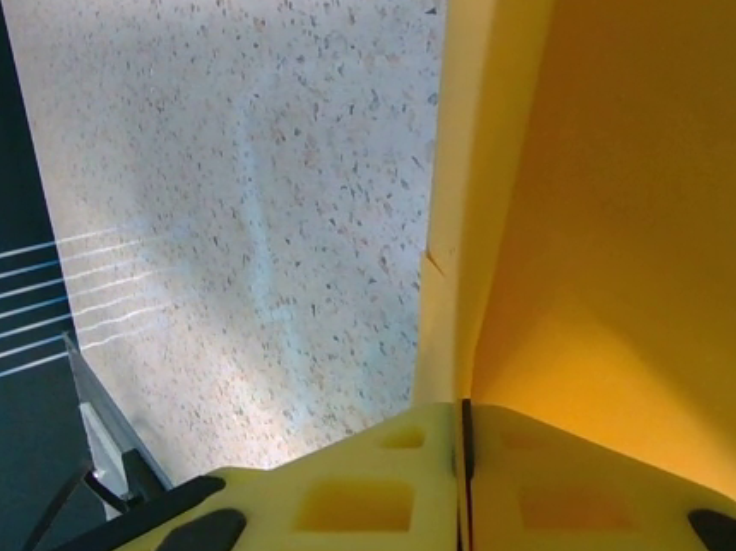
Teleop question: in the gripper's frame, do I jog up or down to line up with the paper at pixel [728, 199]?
Up
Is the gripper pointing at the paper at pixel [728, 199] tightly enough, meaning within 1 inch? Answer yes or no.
No
